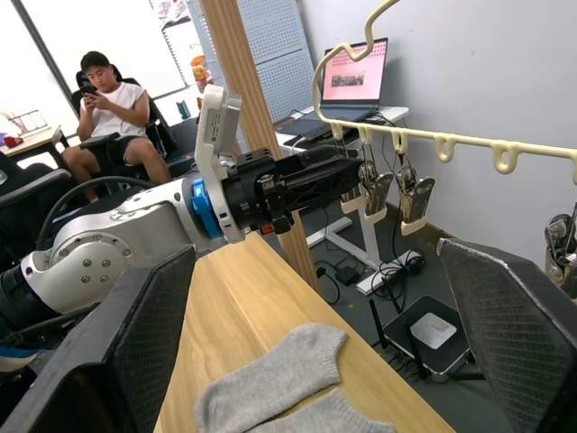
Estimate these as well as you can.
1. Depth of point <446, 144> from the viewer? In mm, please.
about 205 millimetres
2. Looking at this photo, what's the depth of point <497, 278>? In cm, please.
about 7.7 centimetres
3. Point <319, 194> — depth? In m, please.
about 0.276 metres
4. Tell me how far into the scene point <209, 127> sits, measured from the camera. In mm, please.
about 243 millimetres
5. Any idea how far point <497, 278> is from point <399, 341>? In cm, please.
about 104.6 centimetres
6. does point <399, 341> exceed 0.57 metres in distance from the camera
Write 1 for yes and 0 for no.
1
